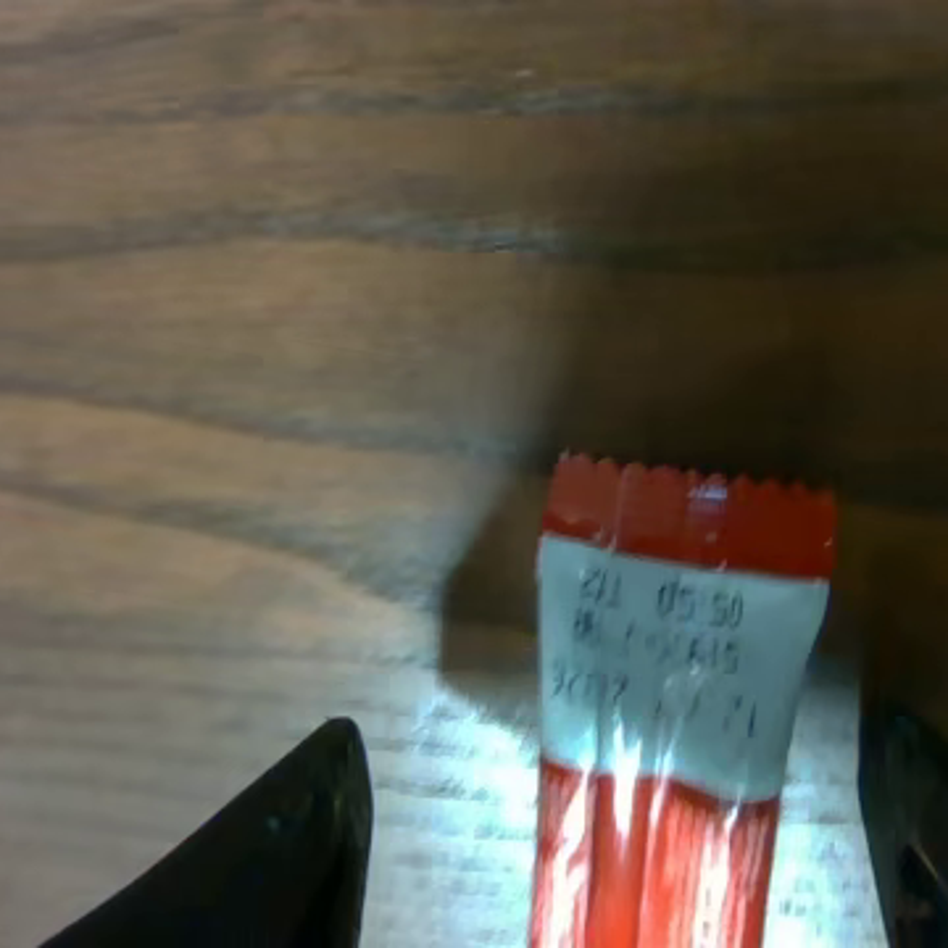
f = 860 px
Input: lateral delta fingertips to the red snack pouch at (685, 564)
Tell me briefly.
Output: I'd say 1 centimeter right.
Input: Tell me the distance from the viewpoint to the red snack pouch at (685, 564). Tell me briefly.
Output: Looks like 9 centimeters.
